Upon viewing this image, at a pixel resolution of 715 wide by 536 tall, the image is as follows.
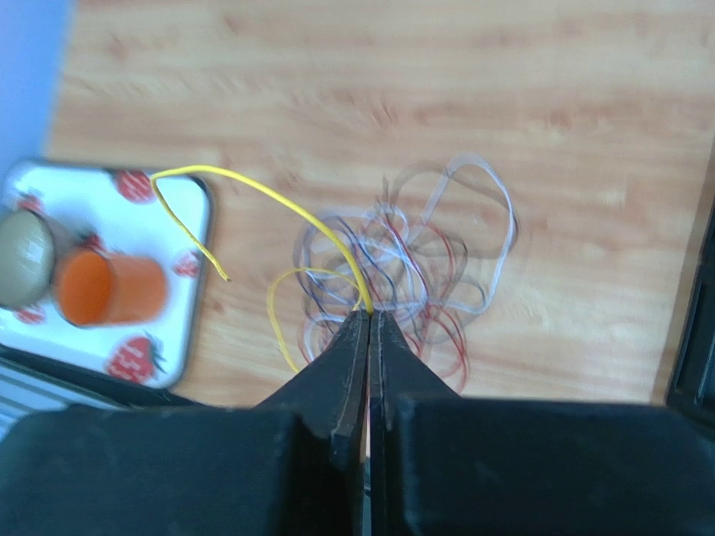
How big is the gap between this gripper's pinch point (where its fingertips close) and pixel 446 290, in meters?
0.340

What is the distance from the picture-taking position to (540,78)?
46.2 centimetres

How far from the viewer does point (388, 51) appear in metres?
0.521

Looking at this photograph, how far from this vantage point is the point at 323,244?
53.0 centimetres

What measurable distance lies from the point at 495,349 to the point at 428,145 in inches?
8.55

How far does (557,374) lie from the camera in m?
0.437

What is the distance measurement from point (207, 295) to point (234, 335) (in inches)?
2.39

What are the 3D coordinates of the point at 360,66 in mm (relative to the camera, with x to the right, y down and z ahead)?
(4, -224, 531)

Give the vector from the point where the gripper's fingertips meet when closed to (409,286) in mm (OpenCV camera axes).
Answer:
(51, 3, 343)

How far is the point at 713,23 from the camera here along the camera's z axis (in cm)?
41.2

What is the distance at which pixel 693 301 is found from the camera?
37.5 cm

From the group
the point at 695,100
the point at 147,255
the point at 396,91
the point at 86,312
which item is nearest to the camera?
the point at 695,100

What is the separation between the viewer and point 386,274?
1.645 feet

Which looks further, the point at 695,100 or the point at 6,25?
the point at 6,25

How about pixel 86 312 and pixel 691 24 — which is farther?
pixel 86 312

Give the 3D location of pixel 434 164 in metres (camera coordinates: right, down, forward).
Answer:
(0.080, -0.106, 0.493)

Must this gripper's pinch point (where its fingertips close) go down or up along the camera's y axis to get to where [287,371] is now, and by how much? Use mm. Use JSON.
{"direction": "down", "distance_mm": 98}

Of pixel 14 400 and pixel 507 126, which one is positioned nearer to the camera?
pixel 507 126

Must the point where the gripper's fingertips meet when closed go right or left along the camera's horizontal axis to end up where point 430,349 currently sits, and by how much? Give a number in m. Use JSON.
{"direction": "right", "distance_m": 0.071}

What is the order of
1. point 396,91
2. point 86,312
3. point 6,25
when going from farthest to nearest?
point 6,25, point 86,312, point 396,91

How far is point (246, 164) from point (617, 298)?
0.423 meters

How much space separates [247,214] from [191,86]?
19.4 cm

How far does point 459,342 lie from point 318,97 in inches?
12.35

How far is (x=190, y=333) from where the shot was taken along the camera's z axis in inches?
22.67

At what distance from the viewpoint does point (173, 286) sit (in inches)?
23.42

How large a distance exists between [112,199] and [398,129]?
39.7cm

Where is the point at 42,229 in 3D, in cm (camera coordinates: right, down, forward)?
(-38.7, -4.7, 59.3)
